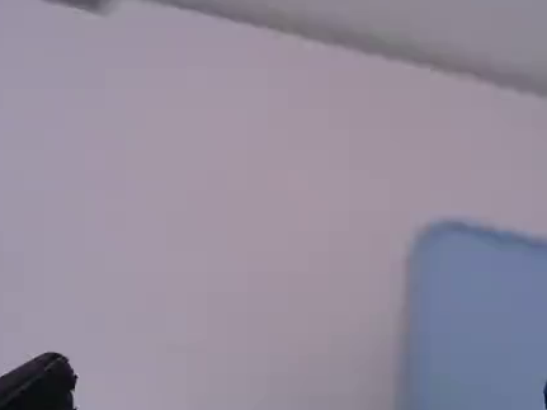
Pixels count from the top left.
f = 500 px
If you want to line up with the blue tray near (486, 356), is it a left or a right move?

right

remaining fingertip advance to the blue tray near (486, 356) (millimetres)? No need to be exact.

198 mm

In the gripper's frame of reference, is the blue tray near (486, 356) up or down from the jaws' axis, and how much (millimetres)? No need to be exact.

down: 183 mm

